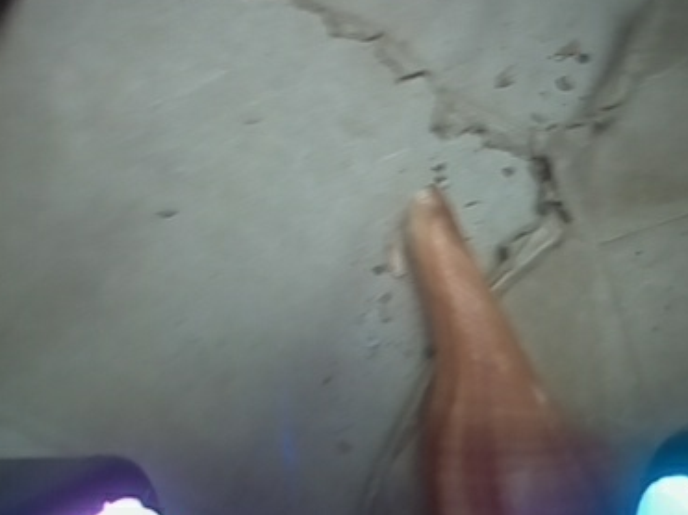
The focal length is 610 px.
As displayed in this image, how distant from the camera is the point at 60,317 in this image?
106mm

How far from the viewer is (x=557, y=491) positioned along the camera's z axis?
8.3 cm

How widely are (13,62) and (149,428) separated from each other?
0.067 m

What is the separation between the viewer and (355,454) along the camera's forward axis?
10.8 cm

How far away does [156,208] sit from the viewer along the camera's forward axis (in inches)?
4.20

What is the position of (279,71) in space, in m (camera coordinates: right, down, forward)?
(-0.011, -0.032, 0.107)

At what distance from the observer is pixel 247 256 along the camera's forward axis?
0.352 ft

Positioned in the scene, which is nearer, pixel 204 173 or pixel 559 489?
pixel 559 489

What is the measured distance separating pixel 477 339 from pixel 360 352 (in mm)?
23

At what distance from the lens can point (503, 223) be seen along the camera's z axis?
0.350 ft

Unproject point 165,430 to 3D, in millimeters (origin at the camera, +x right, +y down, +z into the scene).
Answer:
(-31, 30, 107)

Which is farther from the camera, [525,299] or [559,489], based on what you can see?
[525,299]

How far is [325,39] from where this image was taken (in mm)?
106

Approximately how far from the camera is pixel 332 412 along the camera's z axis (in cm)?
10.8

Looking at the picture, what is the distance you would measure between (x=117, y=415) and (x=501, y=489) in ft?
0.217

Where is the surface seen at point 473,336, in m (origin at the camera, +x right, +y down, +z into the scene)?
(0.020, 0.012, 0.094)

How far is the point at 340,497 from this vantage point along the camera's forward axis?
4.23 inches

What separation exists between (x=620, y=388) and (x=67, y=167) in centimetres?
10.4

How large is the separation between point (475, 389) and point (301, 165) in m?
0.048

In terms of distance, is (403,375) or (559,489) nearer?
(559,489)

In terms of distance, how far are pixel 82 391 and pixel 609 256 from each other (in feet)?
0.314
